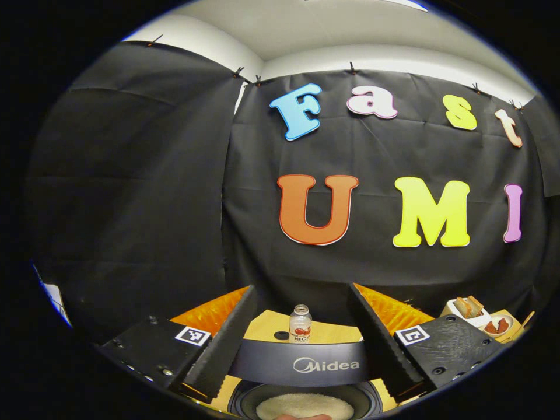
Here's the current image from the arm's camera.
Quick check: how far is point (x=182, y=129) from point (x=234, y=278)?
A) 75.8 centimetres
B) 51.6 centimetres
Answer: A
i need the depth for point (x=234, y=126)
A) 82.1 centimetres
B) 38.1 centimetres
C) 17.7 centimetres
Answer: A
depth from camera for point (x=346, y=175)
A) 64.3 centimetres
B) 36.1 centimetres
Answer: A
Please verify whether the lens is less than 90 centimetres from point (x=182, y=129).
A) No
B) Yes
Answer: B
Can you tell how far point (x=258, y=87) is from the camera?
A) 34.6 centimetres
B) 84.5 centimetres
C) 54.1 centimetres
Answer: B
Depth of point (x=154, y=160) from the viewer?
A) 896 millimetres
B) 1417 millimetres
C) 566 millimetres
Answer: C
